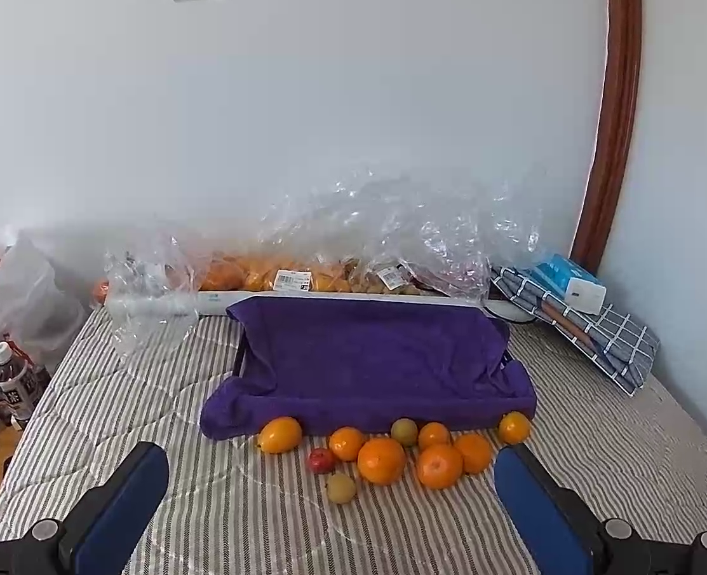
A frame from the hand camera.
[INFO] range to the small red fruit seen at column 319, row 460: 0.318 m
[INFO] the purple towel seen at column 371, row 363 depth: 0.470 m
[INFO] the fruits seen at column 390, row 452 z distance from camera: 0.308 m
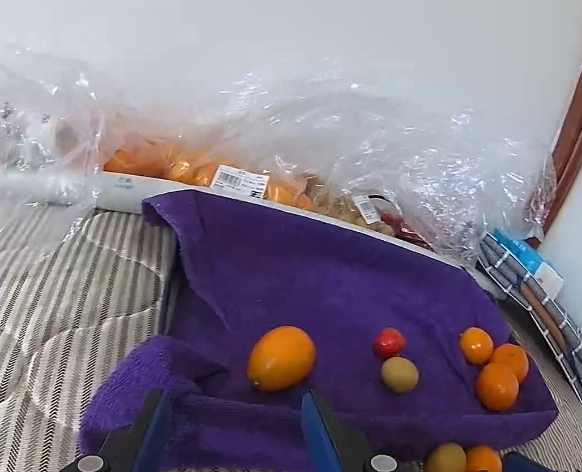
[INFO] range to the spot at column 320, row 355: 0.215 m
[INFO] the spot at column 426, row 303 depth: 0.331 m
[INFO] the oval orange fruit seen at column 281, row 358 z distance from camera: 0.170 m
